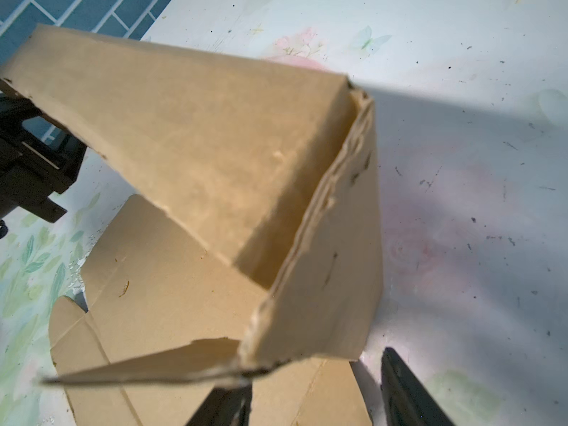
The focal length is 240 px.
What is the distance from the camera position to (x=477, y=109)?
19.7 cm

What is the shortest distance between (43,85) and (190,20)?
46.8 centimetres

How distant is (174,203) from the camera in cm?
6.4

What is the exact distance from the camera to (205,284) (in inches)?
10.00

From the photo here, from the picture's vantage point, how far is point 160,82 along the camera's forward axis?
9.0 centimetres

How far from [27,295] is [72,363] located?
171mm

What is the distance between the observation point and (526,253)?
0.479 feet

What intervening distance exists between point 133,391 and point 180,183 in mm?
276

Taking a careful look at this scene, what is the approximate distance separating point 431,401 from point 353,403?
4.87 inches

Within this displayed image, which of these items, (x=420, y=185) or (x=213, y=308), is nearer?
(x=420, y=185)

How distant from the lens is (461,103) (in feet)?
0.674

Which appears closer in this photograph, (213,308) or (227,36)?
(213,308)

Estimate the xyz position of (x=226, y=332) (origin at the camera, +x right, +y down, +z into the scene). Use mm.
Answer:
(-51, 103, 224)

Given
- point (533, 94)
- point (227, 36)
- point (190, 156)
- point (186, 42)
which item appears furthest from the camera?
point (186, 42)

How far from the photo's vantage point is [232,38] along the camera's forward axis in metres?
0.420

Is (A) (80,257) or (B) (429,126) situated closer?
(B) (429,126)

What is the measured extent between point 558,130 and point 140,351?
0.415 metres

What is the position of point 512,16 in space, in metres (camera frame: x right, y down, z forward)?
(0.220, -0.178, 0.215)

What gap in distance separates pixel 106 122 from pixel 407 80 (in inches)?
10.16

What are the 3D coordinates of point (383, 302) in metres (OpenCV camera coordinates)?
(0.077, 0.064, 0.175)

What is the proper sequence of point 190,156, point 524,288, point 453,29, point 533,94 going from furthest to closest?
point 453,29 > point 533,94 > point 524,288 > point 190,156

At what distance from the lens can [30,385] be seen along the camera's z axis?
1.050ft

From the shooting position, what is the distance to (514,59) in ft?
0.652
